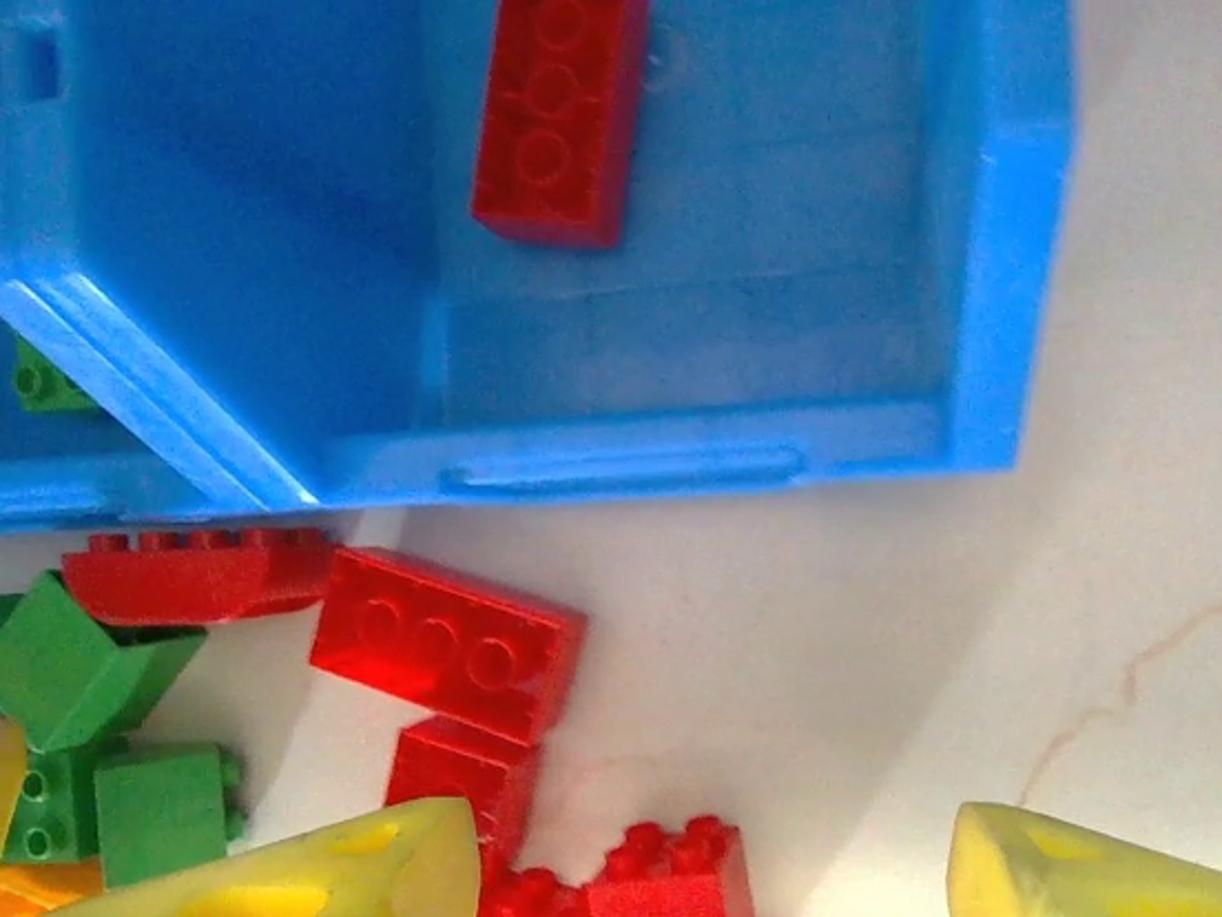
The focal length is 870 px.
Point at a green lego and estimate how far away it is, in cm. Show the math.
Position in the image: (56, 818)
Opposite edges: (46, 863), (78, 747)
Size in the image = sqrt((78 - 46)^2 + (863 - 747)^2) = 120 px
True size: about 3.1 cm
Distance = focal length * true size / size in the image = 870 * 3.1 / 120 = 22.5 cm
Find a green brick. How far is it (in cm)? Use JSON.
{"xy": [80, 681], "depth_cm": 22.6}
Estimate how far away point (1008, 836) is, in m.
0.081
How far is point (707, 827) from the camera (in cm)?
21.6
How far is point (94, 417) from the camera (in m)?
0.250
